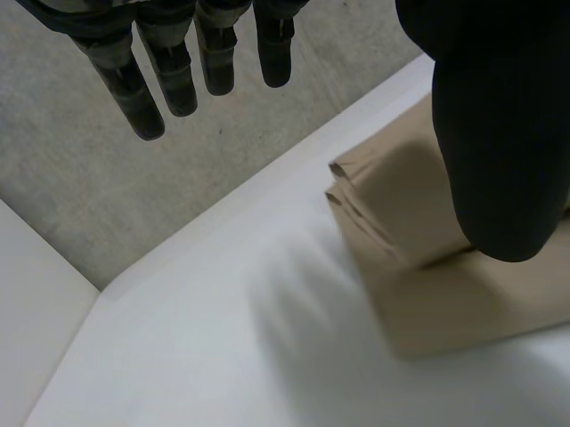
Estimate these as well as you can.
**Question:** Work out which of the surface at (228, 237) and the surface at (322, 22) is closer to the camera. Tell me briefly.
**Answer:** I'd say the surface at (228, 237).

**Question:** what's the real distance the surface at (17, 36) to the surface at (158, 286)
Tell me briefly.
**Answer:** 43.5 centimeters or so.

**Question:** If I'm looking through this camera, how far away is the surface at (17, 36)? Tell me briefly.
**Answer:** Close to 52.0 centimeters.

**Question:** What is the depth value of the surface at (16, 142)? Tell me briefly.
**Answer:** The depth is 55.7 centimeters.

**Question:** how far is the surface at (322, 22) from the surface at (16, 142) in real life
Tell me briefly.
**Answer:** That's roughly 54.7 centimeters.

